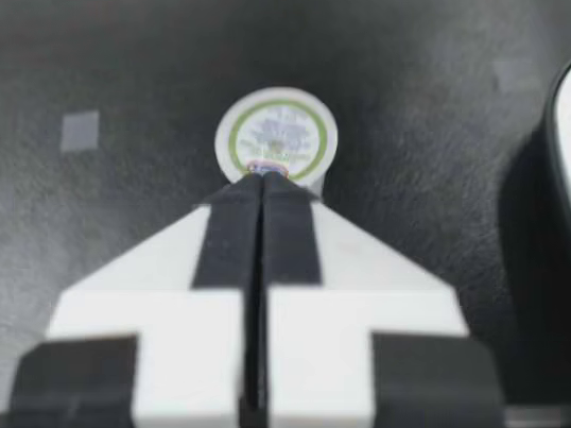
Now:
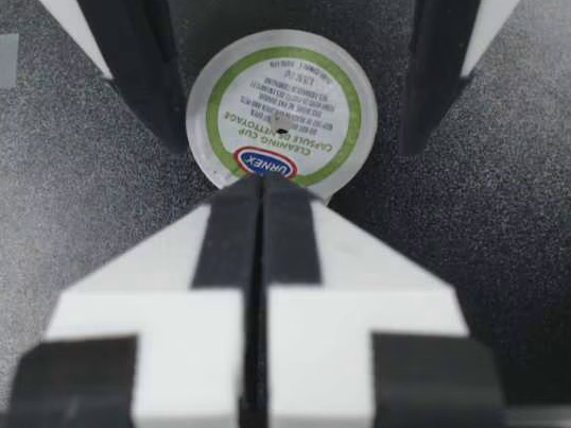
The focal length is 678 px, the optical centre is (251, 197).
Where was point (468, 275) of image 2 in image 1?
[415, 248]
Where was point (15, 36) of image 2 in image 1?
[96, 113]
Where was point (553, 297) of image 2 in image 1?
[475, 259]
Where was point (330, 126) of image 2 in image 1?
[308, 145]
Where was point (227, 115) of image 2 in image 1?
[242, 143]
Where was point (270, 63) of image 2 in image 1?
[268, 109]
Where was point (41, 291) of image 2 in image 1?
hidden
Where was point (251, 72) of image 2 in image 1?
[256, 116]
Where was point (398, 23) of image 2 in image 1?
[358, 88]
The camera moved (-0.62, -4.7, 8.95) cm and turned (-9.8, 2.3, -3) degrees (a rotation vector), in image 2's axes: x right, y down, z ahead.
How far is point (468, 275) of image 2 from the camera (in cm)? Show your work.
Match in image 1: (415, 248)
Lens distortion: small
With the camera's turn undone = (415, 248) rotated by (9.8, -2.3, 3) degrees = (387, 140)
Shift in y = 140 - 275 = -135 px
Pixels from centre = 140 - 197 = -57 px
Depth = (focal length * move down - pixels from centre * move ahead) / shift = (678 * (-4.7) - (-57) * 8.95) / (-135) = (-3186.6 - (-510.15)) / (-135) = -2676.45 / (-135) = 19.8 cm
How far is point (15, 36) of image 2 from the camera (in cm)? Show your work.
Match in image 1: (96, 113)
Lens distortion: small
With the camera's turn undone = (96, 113) rotated by (9.8, -2.3, 3) degrees = (68, -19)
Shift in y = -19 - 36 = -55 px
Pixels from centre = -19 - 197 = -216 px
Depth = (focal length * move down - pixels from centre * move ahead) / shift = (678 * (-4.7) - (-216) * 8.95) / (-55) = (-3186.6 - (-1933.2)) / (-55) = -1253.4 / (-55) = 22.8 cm
